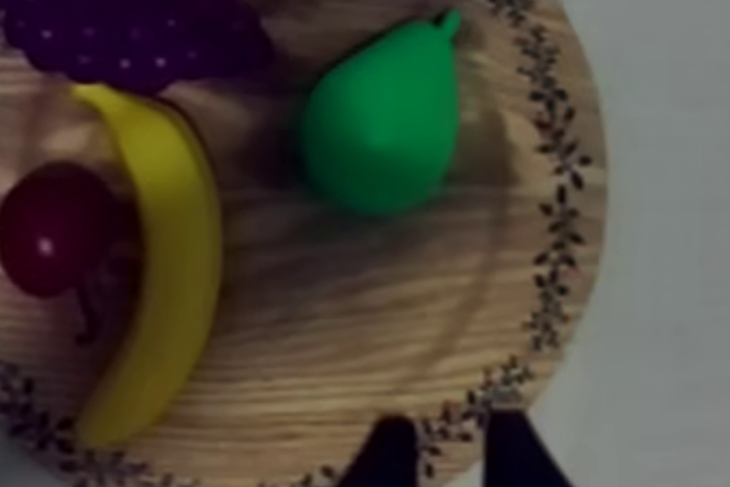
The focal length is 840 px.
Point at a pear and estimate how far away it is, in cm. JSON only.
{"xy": [380, 128], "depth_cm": 32.5}
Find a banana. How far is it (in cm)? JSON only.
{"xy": [158, 279], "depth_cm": 31.5}
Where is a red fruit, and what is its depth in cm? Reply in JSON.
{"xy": [57, 229], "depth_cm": 28.9}
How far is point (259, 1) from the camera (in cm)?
34.4
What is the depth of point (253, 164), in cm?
35.2
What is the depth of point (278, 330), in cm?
36.3
